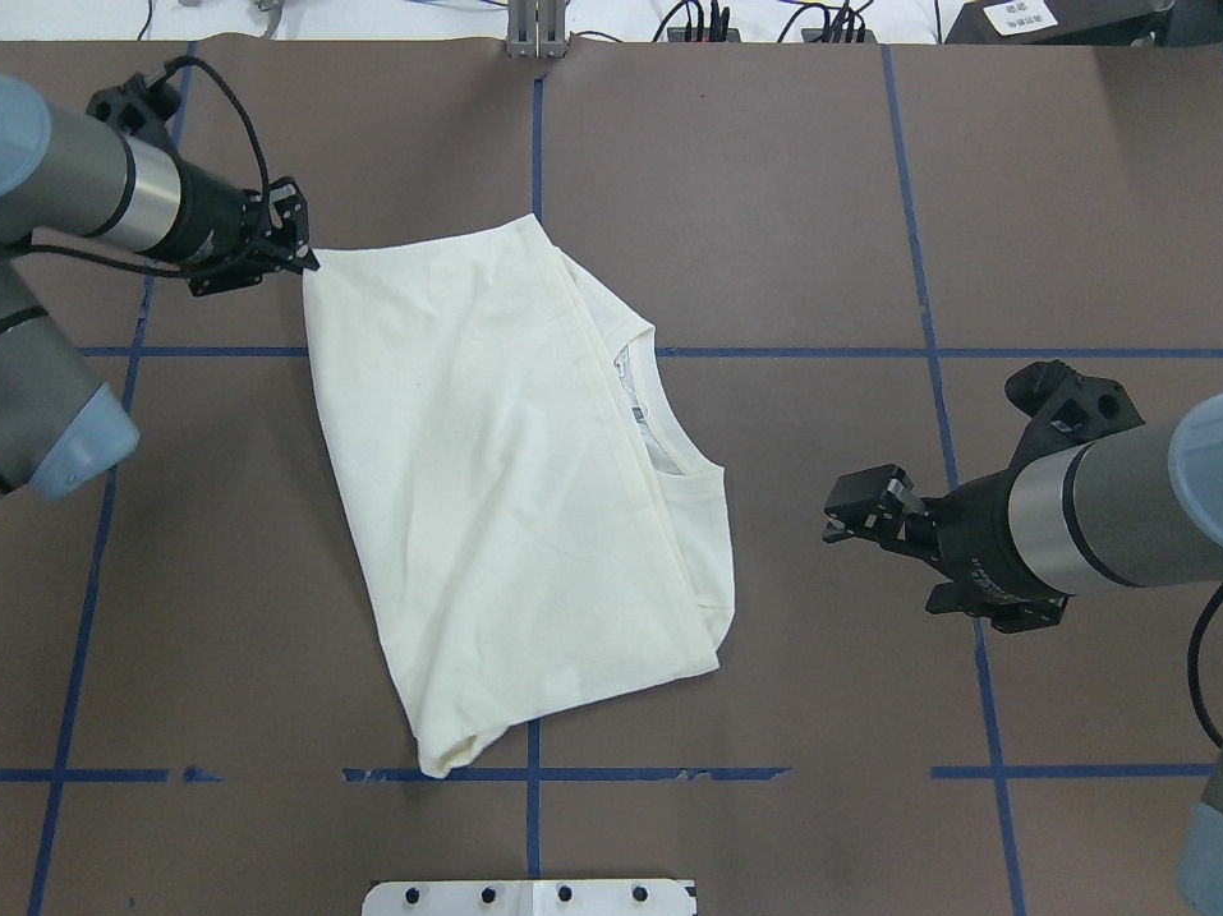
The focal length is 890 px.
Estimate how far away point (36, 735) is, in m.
0.76
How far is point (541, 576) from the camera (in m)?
0.80
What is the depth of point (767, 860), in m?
0.73
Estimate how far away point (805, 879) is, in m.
0.73
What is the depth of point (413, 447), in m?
0.85
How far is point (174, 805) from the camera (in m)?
0.74
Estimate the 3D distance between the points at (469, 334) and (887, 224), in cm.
46.3
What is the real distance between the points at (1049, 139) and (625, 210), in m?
0.49
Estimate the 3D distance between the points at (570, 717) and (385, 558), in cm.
21.3
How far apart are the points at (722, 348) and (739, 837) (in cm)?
45.5
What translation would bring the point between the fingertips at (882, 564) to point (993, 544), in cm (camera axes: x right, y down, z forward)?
0.2, -2.9, -16.1
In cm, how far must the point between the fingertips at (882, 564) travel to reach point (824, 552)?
18.7
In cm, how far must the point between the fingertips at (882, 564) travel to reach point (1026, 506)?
19.4
